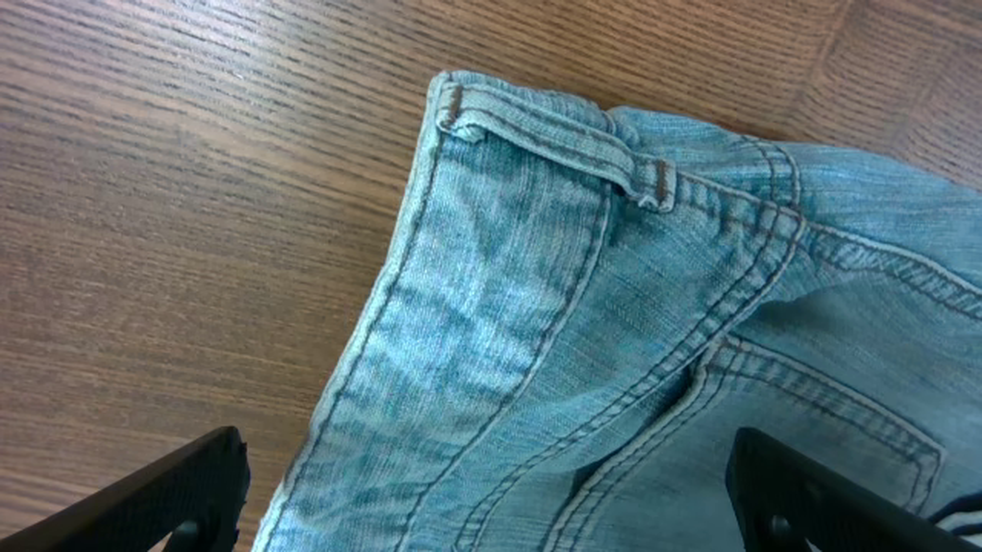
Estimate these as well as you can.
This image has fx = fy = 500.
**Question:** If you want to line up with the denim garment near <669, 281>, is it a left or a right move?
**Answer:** Right.

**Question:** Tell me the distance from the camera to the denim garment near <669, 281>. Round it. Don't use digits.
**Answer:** Thirteen centimetres.

